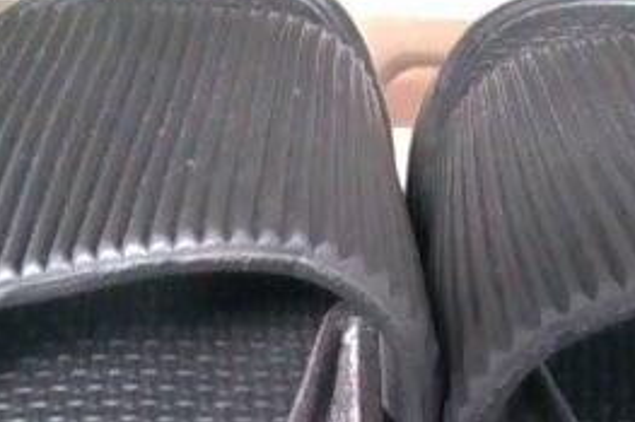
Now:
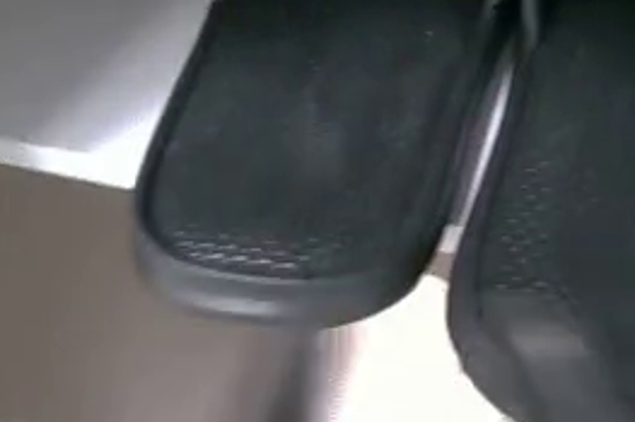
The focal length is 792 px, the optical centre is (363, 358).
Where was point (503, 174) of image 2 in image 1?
moved
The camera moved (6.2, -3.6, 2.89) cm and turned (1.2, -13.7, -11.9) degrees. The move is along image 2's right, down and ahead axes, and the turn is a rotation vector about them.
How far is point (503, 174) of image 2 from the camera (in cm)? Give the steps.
Same point in image 1: it moved, so can't triangulate
Depth by eye ≈ 20.9 cm
